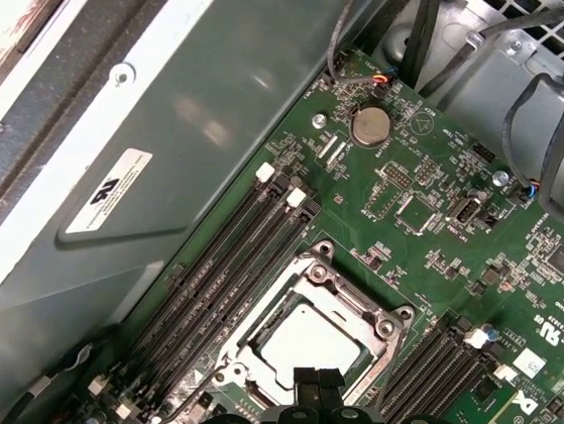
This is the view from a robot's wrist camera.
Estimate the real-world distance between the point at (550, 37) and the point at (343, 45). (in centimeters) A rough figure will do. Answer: 11 centimeters
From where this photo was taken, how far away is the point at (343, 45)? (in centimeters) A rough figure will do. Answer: 22 centimeters
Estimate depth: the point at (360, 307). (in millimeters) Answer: 210 millimeters
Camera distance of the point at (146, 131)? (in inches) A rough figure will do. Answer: 4 inches
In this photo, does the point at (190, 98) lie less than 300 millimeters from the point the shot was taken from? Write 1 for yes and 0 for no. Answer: 1
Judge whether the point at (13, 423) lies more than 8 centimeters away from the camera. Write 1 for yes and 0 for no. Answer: 1
